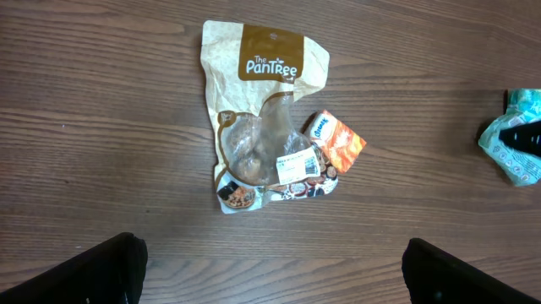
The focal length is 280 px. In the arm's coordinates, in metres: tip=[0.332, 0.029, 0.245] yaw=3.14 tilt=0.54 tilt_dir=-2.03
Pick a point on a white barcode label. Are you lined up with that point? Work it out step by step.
White barcode label: at (297, 165)
Where the gripper would land: (219, 186)
Error right in the picture ≈ 0.084 m
Error up in the picture ≈ 0.024 m
Picture right, in the arm's axes = (cos(yaw), sin(yaw)) = (cos(3.14), sin(3.14)) = (-1.000, 0.002)
Picture up, in the arm's axes = (-sin(yaw), cos(yaw)) = (-0.002, -1.000)
Move = error right × picture right + error up × picture up = 0.084 × (-1.000, 0.002) + 0.024 × (-0.002, -1.000) = (-0.084, -0.024) m
Target = tip + move = (0.332, 0.029) + (-0.084, -0.024) = (0.248, 0.005) m
Distance to move = √((-0.084)² + (-0.024)²) = 0.087 m
Lined up (within 0.02 m)? 0.087 ≥ 0.02, so no
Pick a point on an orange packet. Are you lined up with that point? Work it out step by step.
Orange packet: at (341, 143)
Where the gripper would land: (219, 186)
Error right in the picture ≈ 0.152 m
Error up in the picture ≈ 0.051 m
Picture right, in the arm's axes = (cos(yaw), sin(yaw)) = (cos(3.14), sin(3.14)) = (-1.000, 0.002)
Picture up, in the arm's axes = (-sin(yaw), cos(yaw)) = (-0.002, -1.000)
Move = error right × picture right + error up × picture up = 0.152 × (-1.000, 0.002) + 0.051 × (-0.002, -1.000) = (-0.152, -0.051) m
Target = tip + move = (0.332, 0.029) + (-0.152, -0.051) = (0.180, -0.022) m
Distance to move = √((-0.152)² + (-0.051)²) = 0.160 m
Lined up (within 0.02 m)? 0.160 ≥ 0.02, so no
